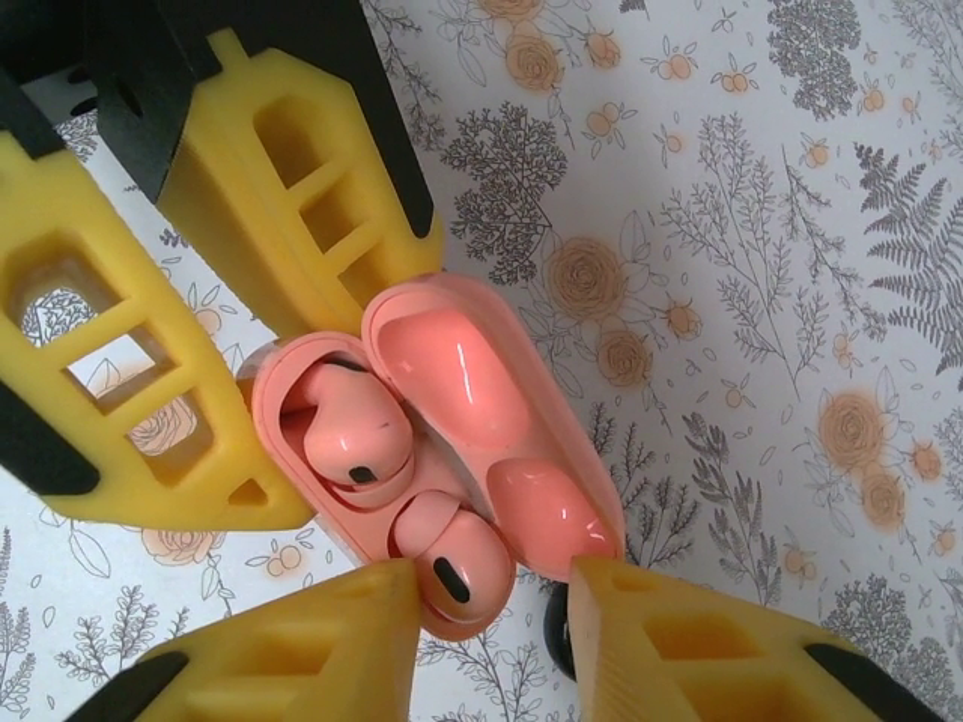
The true width of the earbud at x=358, y=436 is 0.5 inches.
